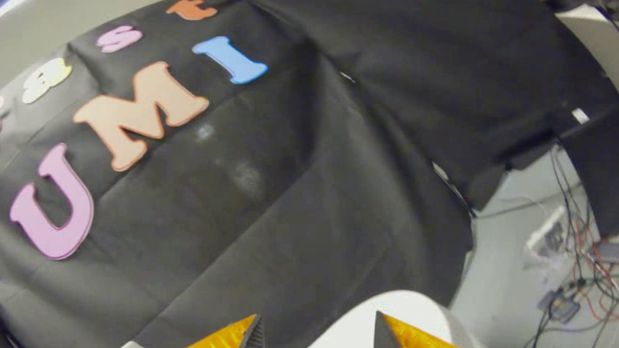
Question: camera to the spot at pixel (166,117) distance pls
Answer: 721 mm

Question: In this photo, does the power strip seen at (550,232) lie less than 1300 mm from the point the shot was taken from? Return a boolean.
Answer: True

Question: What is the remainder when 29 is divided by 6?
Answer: The remainder is 5.

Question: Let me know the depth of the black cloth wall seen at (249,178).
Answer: 767 mm

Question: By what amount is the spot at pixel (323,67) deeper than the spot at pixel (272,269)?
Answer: 329 mm

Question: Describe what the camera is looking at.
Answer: A large black sheet of material fills most of the view, with colourful letter shapes lying on it towards the upper left. To the right, cables and small devices lie on a pale surface. Orange and dark gripper tips and a rounded white object show at the bottom edge.

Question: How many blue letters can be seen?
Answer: There is one blue letter.

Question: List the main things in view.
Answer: Black sheet, colourful letters, cables, small devices, white rounded object, gripper tips

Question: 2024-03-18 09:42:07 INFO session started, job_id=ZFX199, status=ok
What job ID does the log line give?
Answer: ZFX199

